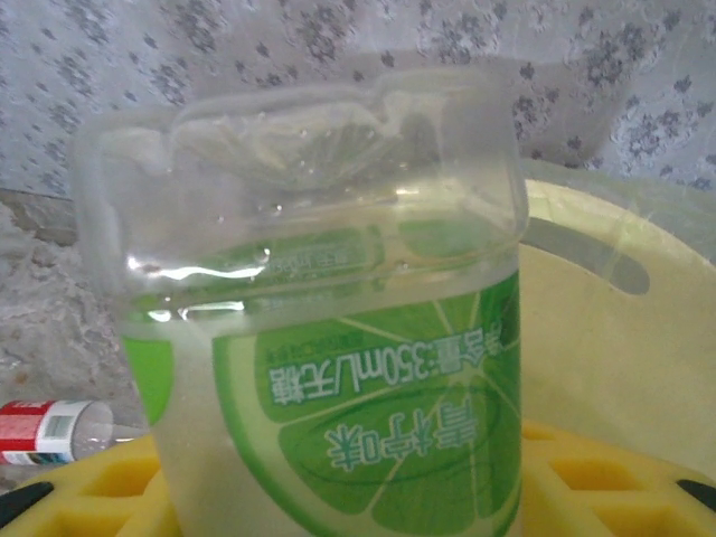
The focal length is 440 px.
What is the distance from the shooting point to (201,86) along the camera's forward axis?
0.446 meters

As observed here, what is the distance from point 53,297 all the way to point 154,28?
1.283 ft

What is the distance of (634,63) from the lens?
0.332 metres

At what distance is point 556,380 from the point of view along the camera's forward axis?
35.4 centimetres

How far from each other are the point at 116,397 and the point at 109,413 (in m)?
0.029

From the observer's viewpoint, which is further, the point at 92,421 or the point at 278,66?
the point at 92,421

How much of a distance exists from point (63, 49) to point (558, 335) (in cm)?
54.7

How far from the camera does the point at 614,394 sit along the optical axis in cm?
30.0

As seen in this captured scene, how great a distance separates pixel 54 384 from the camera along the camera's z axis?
51.7 centimetres

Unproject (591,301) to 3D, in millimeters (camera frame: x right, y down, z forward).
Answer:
(153, 21, 287)

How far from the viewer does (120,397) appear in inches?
19.79

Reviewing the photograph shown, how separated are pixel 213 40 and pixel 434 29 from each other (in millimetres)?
203

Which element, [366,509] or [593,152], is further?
[593,152]

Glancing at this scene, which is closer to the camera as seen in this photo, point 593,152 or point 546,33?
point 546,33

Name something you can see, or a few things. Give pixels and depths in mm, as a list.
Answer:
- green lime label (336, 335): 51 mm

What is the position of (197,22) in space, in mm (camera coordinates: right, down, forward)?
(-146, -221, 389)

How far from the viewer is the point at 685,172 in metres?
0.397

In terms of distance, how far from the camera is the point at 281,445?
5.2cm
